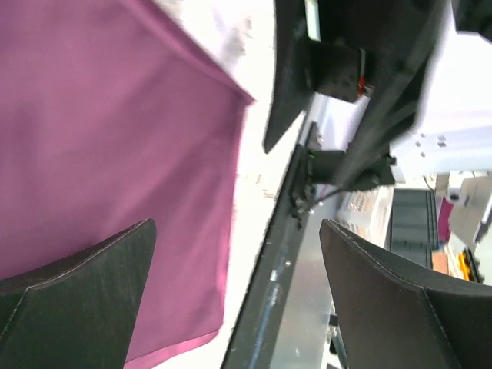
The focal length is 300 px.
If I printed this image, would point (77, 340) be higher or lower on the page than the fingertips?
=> In the image, point (77, 340) appears lower than the fingertips.
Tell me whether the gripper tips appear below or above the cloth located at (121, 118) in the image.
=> In the image, the gripper tips are below the cloth located at (121, 118).
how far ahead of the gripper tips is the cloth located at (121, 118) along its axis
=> 0.066 m or so.
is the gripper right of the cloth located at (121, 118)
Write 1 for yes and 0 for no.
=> 1
